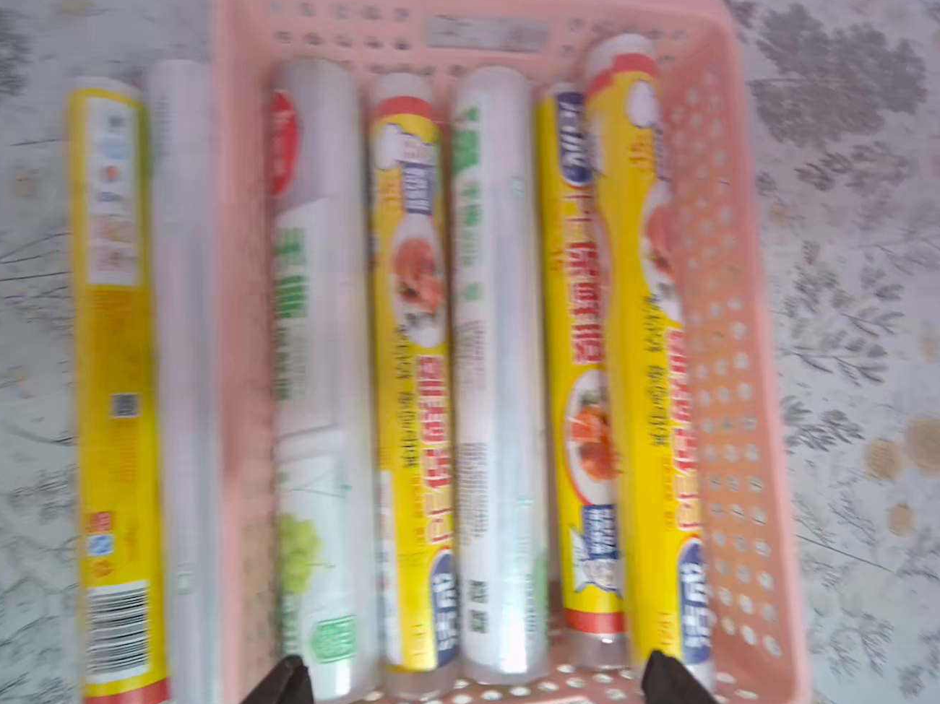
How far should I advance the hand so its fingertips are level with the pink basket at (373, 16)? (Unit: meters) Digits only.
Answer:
0.231
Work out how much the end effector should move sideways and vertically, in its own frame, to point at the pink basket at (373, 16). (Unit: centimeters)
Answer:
5.5 to the left; 13.7 up
